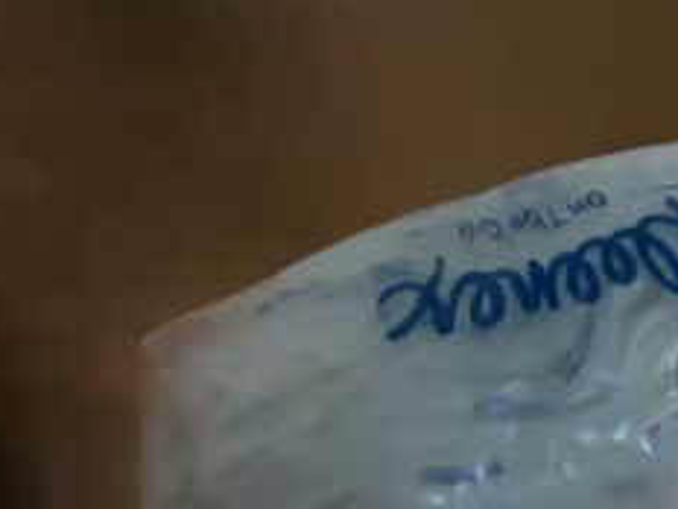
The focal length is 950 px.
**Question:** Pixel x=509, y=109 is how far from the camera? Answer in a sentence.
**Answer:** The distance between the lens and pixel x=509, y=109 is 39.0 cm.

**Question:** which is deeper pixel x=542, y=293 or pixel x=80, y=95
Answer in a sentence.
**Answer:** Between pixel x=80, y=95 and pixel x=542, y=293, the one that lies farther from the camera is pixel x=80, y=95.

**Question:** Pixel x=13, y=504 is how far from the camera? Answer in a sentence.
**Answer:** In this image, the depth of pixel x=13, y=504 is roughly 29.8 cm.

